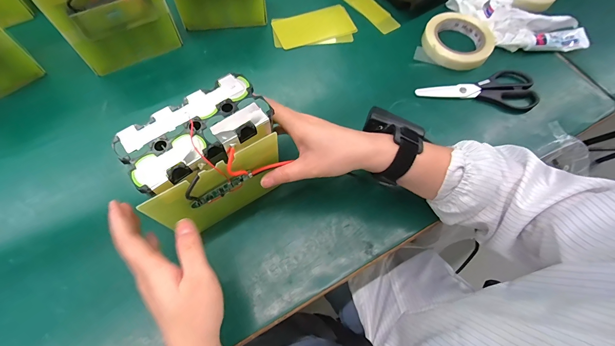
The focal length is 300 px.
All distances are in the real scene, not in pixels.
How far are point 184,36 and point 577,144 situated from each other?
25.87 inches

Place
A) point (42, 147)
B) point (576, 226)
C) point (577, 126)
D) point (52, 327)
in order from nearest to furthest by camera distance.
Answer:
point (576, 226)
point (52, 327)
point (42, 147)
point (577, 126)

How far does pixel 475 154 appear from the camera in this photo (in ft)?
1.071

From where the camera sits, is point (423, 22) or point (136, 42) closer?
point (136, 42)

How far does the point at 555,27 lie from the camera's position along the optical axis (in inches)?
21.16

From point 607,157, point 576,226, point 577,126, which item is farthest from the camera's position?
point 607,157

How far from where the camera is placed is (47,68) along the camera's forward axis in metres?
0.476

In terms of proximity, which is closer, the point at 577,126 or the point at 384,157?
the point at 384,157

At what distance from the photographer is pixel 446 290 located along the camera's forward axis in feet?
1.464

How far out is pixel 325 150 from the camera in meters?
0.302

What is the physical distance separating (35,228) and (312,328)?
0.543 m

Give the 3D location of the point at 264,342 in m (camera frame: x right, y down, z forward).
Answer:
(-0.075, 0.293, 0.517)

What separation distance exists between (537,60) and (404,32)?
23.6cm

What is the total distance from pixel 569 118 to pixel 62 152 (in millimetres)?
761

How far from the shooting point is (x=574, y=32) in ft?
1.740

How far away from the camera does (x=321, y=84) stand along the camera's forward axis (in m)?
0.479

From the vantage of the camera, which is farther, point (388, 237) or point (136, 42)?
point (136, 42)

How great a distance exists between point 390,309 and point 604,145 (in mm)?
1464

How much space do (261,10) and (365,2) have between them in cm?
19.7

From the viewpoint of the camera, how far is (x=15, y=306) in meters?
0.339

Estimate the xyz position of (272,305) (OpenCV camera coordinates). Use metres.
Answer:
(-0.041, 0.153, 0.347)

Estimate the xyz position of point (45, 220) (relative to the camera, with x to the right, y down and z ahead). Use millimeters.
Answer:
(-333, 60, 381)

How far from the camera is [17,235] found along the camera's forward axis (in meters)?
0.371
